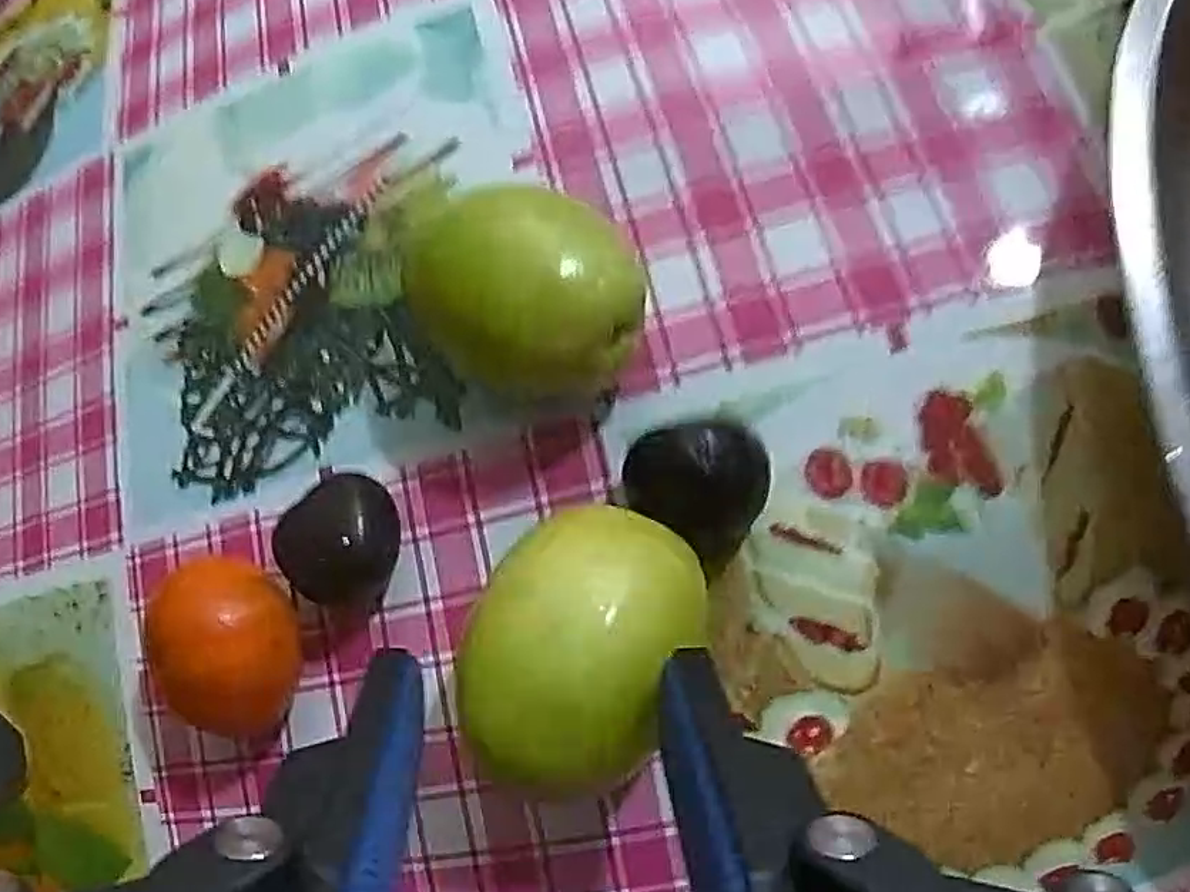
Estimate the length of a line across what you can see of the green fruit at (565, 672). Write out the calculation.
Real span ≈ 4.4 cm
Endpoints: (514, 783), (639, 516)
Apparent span = √((639 - 514)² + (783 - 516)²) = 295 px
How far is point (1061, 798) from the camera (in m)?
0.133
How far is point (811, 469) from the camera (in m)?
0.162
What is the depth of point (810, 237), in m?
0.172
